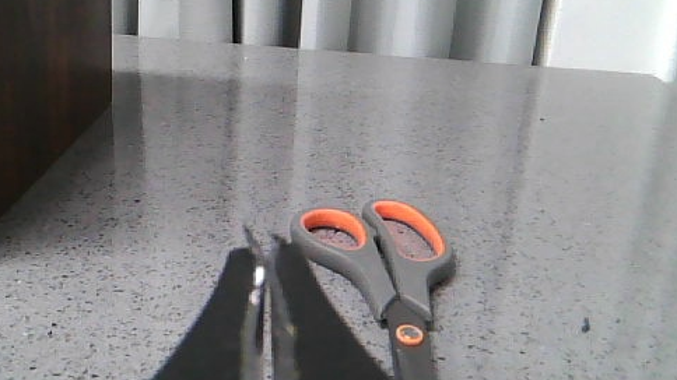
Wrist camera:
As far as I can tell, the scissors at pixel (383, 270) are 31 centimetres from the camera.
Relative to the end effector, the scissors at pixel (383, 270) falls on the right.
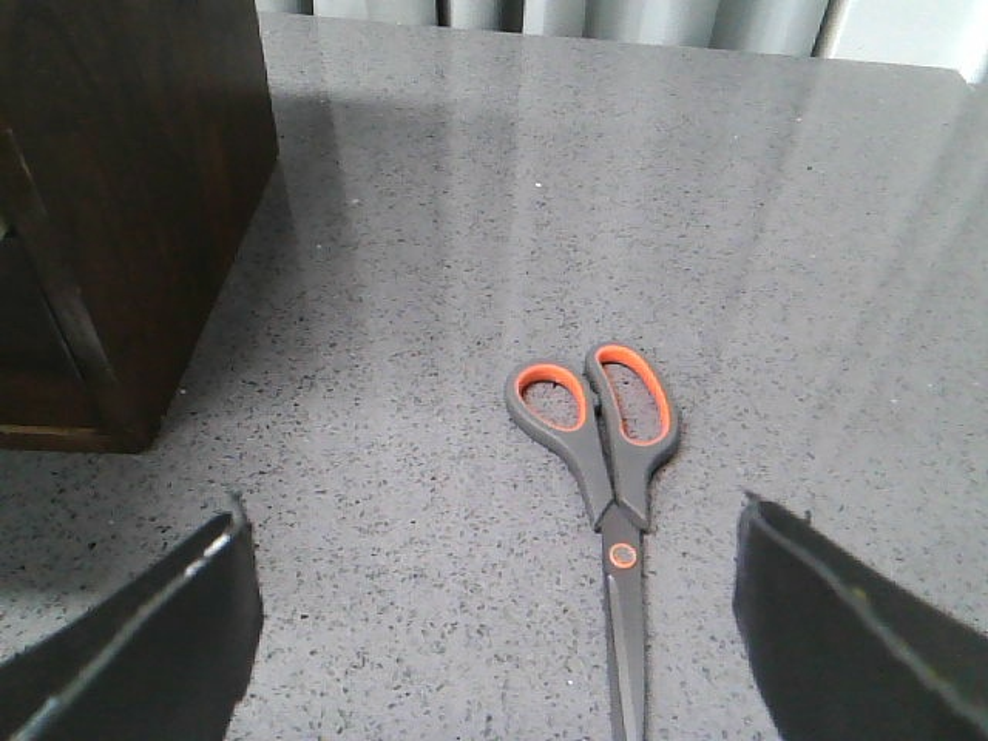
As far as I can tell, the scissors at pixel (605, 450) are 33 centimetres from the camera.
Relative to the end effector, the scissors at pixel (605, 450) falls on the right.
